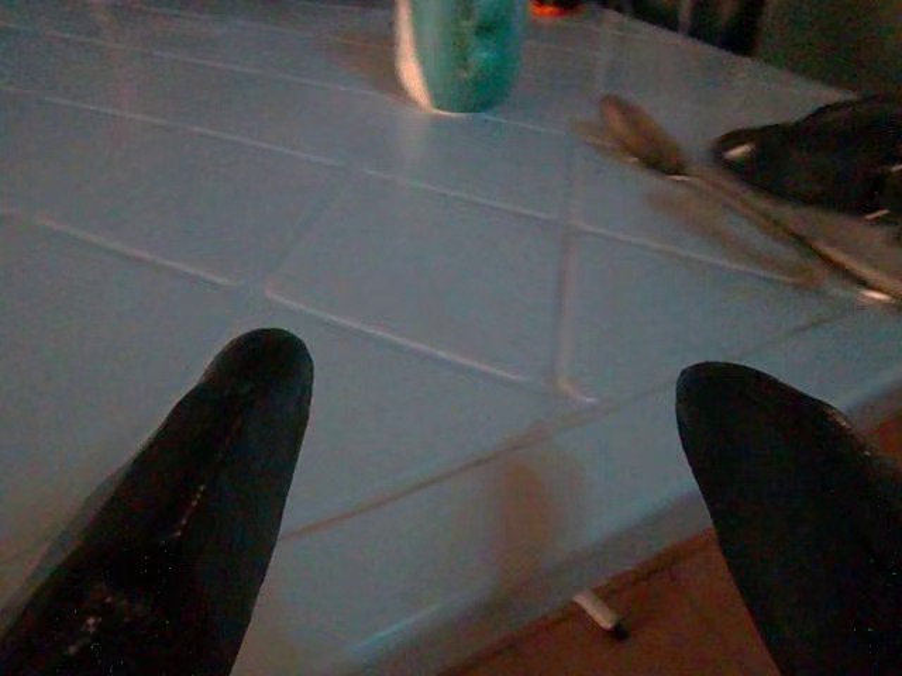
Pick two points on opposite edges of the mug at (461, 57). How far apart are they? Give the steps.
True size ≈ 7.2 cm
Edge pixels: (395, 57), (519, 57)
Size in pixels = 519 - 395 = 124 px
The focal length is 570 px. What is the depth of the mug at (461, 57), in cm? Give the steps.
Depth = focal length * true size / size in pixels = 570 * 7.2 / 124 = 33.1 cm
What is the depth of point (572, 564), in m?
0.134
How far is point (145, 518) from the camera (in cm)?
5.9
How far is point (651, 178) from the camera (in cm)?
28.7
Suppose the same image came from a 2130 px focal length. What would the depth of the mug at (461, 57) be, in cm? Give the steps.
Depth = focal length * true size / size in pixels = 2130 * 7.2 / 124 = 123.7 cm
